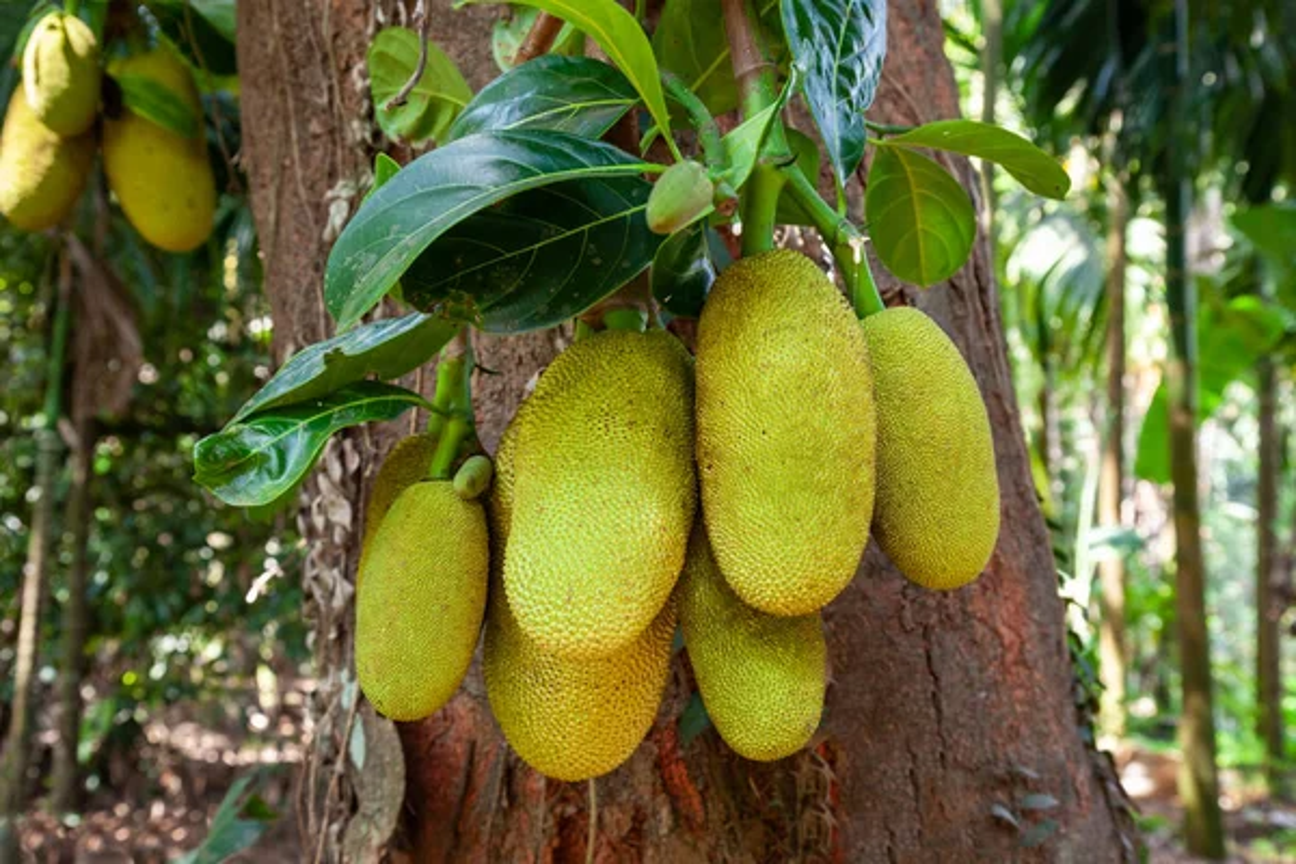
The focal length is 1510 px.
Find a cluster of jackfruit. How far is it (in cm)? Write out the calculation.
Location: (681, 523)
Edge pixels: (361, 679), (970, 381)
Apparent span = √((970 − 361)² + (679 − 381)²) = 678 px
Real span ≈ 64.9 cm
Depth = focal length × real span / apparent span = 1510 × 64.9 / 678 = 144.5 cm
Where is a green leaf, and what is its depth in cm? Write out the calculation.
Location: (450, 204)
Edge pixels: (325, 273), (601, 143)
Apparent span = √((601 − 325)² + (273 − 143)²) = 305 px
Real span ≈ 26.9 cm
Depth = focal length × real span / apparent span = 1510 × 26.9 / 305 = 133.2 cm
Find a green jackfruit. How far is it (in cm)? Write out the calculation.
Location: (785, 433)
Edge pixels: (776, 251), (793, 614)
Apparent span = √((793 − 776)² + (614 − 251)²) = 363 px
Real span ≈ 33.3 cm
Depth = focal length × real span / apparent span = 1510 × 33.3 / 363 = 138.5 cm
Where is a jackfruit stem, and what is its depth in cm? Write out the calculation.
Location: (839, 243)
Edge pixels: (791, 165), (878, 312)
Apparent span = √((878 − 791)² + (312 − 165)²) = 171 px
Real span ≈ 17.8 cm
Depth = focal length × real span / apparent span = 1510 × 17.8 / 171 = 157.2 cm
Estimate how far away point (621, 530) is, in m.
1.36
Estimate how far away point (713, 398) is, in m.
1.43
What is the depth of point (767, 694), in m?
1.43
